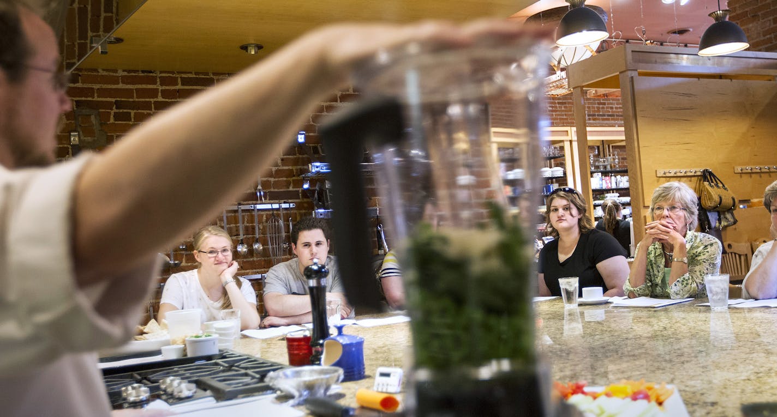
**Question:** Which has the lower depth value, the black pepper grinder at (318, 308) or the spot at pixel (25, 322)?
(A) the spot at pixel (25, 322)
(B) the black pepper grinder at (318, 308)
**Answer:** (A) the spot at pixel (25, 322)

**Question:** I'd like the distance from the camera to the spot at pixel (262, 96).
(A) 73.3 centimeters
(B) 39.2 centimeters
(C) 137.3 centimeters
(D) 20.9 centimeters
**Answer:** (C) 137.3 centimeters

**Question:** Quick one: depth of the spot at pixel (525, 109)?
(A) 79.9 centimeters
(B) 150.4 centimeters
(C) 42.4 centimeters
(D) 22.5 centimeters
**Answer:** (B) 150.4 centimeters

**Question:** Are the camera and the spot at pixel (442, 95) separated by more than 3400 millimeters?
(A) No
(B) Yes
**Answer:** (A) No

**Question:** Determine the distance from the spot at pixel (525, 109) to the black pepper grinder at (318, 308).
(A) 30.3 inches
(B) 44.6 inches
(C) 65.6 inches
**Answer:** (B) 44.6 inches

